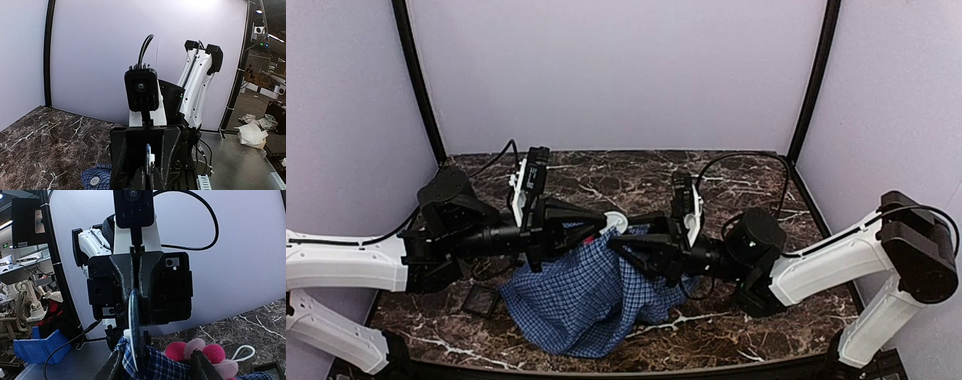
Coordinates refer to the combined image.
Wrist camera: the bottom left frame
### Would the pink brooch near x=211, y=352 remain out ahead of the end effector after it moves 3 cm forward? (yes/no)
No.

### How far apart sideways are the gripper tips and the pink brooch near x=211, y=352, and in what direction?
3.4 cm to the right.

